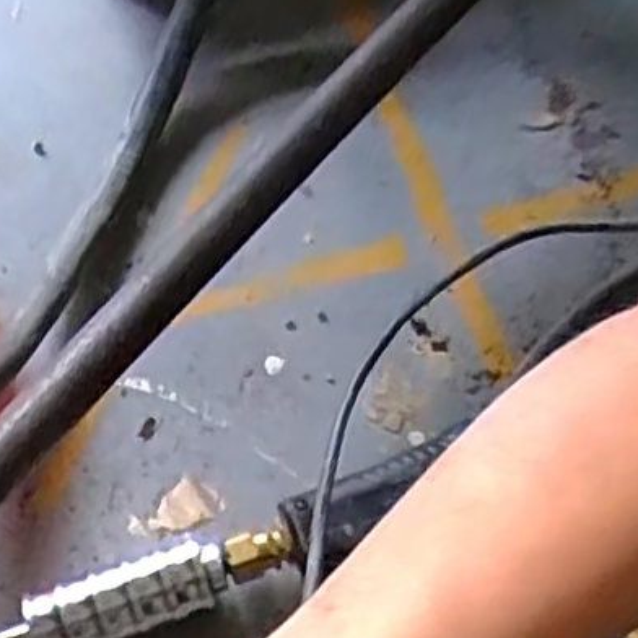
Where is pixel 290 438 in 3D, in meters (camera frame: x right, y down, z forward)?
(-0.017, 0.072, 0.626)

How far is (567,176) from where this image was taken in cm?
70.7

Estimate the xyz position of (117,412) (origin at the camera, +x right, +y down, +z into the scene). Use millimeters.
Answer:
(-121, 57, 621)

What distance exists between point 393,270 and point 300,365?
89 millimetres

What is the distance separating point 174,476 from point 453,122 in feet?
0.973

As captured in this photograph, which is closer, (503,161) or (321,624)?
(321,624)

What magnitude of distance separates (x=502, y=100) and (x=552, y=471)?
47.2cm

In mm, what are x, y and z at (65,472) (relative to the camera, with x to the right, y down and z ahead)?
(-149, 90, 601)

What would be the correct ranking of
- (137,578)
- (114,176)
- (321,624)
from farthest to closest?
(114,176), (137,578), (321,624)

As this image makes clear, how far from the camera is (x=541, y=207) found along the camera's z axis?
702mm

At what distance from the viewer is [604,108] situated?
0.712m

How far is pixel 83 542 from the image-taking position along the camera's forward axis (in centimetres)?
59.0

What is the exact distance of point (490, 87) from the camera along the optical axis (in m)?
0.712

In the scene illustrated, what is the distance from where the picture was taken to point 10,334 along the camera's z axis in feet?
1.875

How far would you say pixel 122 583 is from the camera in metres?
0.543

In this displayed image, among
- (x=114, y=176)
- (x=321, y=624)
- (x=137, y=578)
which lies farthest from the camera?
(x=114, y=176)

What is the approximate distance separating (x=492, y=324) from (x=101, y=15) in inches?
13.30

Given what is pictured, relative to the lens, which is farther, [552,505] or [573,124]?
[573,124]

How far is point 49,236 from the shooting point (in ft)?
2.147

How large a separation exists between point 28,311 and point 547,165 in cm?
35.1

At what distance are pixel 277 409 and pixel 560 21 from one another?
32.3cm

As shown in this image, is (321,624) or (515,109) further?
(515,109)

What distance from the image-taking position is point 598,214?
0.693 metres
